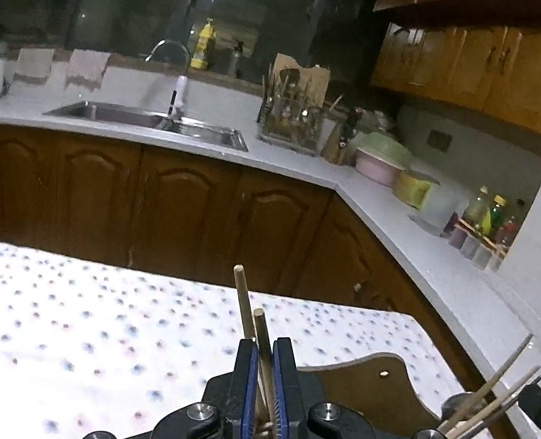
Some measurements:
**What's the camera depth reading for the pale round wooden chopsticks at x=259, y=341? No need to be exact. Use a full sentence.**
The image puts the pale round wooden chopsticks at x=259, y=341 at a depth of 12 cm.

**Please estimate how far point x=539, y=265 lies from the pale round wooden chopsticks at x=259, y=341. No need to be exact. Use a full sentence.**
The actual distance between point x=539, y=265 and the pale round wooden chopsticks at x=259, y=341 is close to 90 cm.

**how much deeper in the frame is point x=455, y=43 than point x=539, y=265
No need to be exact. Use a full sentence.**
The depth gap between point x=539, y=265 and the farther point x=455, y=43 is 40 cm.

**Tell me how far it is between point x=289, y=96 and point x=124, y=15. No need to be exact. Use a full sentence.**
In the real scene, point x=289, y=96 and point x=124, y=15 are separated by 102 cm, point to point.

